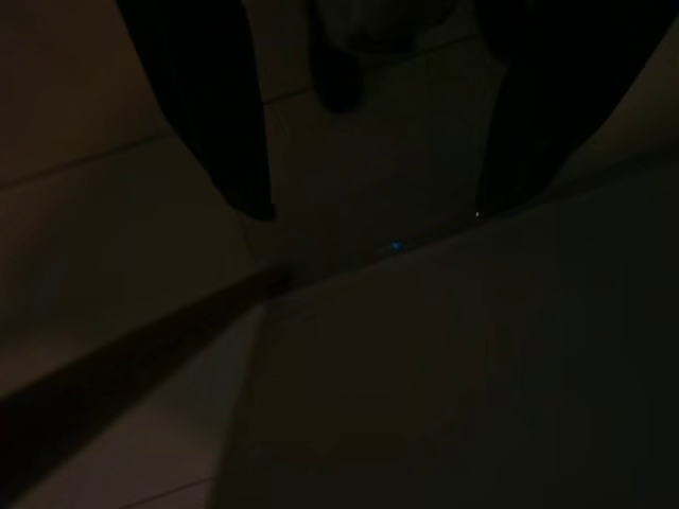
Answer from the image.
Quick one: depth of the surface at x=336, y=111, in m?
Around 0.630 metres
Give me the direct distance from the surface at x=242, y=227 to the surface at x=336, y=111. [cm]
Around 22.9 centimetres
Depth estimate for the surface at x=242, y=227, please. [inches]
Around 26.1 inches
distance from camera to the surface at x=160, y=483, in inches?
Around 29.7 inches
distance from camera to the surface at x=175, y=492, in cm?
Around 76.1 centimetres
